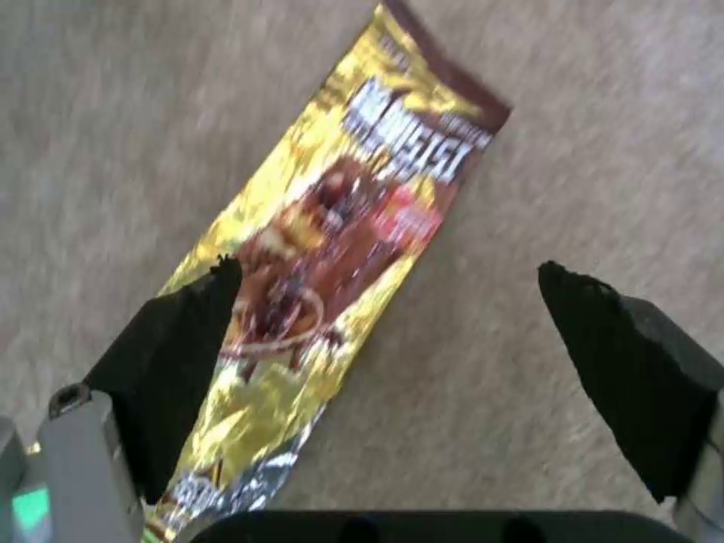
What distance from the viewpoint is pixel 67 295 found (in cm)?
15.0

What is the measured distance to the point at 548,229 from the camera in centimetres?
16.9

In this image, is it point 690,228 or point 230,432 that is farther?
point 690,228

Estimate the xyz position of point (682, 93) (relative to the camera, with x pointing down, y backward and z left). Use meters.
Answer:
(-0.069, -0.187, -0.162)

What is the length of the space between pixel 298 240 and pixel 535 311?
106 millimetres

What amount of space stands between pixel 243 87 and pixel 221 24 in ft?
0.091

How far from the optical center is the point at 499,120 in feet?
0.568

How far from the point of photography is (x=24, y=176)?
156 millimetres

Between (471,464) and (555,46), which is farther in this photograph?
(555,46)

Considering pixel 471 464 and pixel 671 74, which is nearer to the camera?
pixel 471 464

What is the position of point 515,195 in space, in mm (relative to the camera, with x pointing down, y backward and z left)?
(-27, -171, -71)

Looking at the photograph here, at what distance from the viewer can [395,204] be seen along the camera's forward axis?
15.7 cm

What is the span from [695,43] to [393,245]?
184mm

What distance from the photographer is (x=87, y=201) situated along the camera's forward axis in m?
0.156

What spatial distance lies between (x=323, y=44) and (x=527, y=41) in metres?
0.102

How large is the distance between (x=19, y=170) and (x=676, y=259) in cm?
29.5

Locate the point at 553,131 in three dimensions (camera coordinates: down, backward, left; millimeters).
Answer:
(-51, -178, -92)

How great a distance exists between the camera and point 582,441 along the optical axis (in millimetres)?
155

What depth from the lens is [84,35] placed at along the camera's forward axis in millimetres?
168

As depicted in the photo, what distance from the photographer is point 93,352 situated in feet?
0.482

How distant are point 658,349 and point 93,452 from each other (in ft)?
0.365
